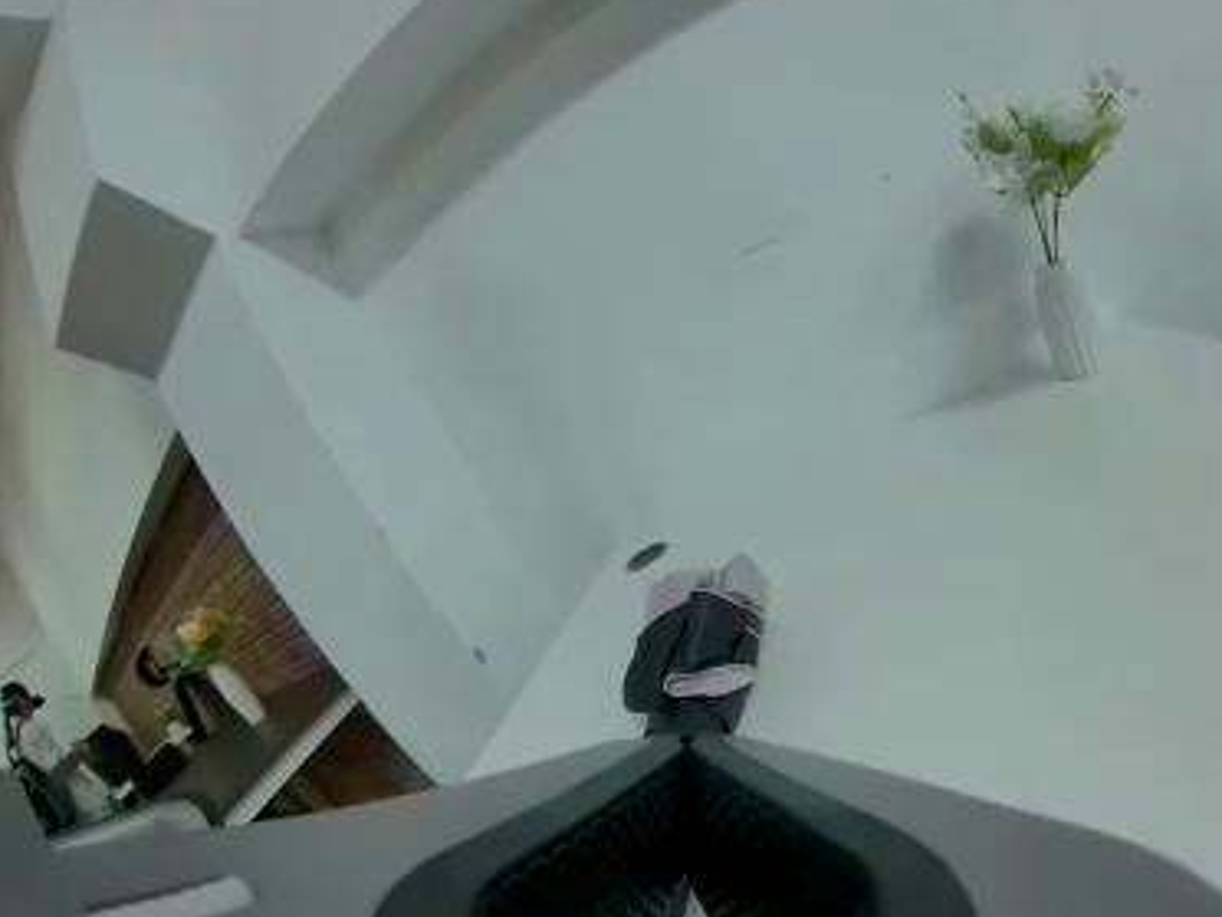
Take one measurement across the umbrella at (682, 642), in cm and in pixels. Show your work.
Actual size: about 8.3 cm
Edge pixels: (637, 635), (760, 656)
Size in the image = sqrt((760 - 637)^2 + (656 - 635)^2) = 125 px
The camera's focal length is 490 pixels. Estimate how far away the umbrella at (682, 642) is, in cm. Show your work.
Depth = focal length * actual size / size in the image = 490 * 8.3 / 125 = 32.5 cm
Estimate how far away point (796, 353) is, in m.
0.605
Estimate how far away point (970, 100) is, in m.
0.430
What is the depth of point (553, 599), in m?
0.874
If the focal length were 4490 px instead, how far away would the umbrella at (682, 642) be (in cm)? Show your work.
Depth = focal length * actual size / size in the image = 4490 * 8.3 / 125 = 298.1 cm
